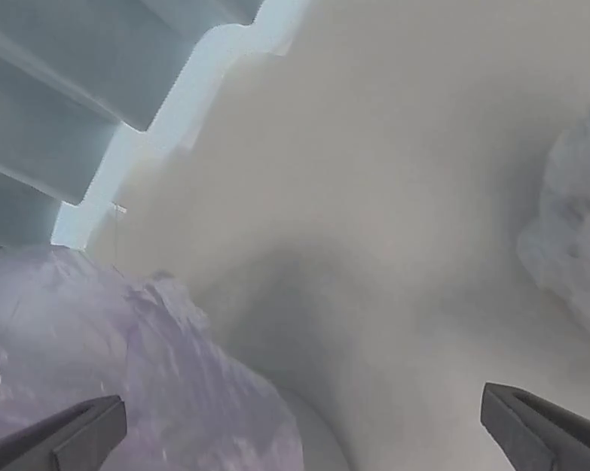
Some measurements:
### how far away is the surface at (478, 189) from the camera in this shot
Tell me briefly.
Roughly 9.7 inches from the viewpoint.

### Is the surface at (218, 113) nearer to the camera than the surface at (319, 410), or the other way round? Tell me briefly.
The surface at (319, 410), it seems.

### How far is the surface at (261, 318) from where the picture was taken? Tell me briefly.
Approximately 13.2 inches.

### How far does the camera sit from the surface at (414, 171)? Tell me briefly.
The surface at (414, 171) sits about 11.2 inches away.

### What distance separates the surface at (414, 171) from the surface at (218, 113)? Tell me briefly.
Roughly 12.0 inches in a straight line.

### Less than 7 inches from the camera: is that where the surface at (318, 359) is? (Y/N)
N

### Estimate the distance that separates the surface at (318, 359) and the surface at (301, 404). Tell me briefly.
About 1.5 inches, straight-line.

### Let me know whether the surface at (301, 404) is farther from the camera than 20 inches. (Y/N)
N

